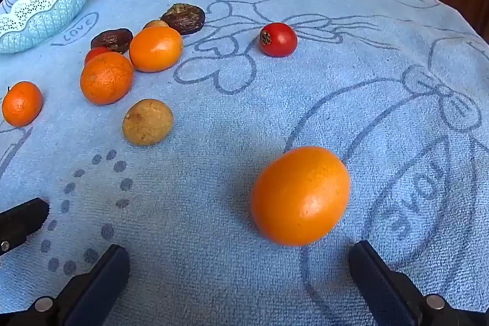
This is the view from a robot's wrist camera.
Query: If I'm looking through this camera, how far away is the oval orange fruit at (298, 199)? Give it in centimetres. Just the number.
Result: 9.2
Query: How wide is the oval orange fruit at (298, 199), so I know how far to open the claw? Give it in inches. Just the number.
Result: 1.6
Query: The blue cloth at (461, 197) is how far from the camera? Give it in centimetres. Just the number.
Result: 11.1
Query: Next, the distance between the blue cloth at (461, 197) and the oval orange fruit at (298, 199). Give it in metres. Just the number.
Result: 0.104
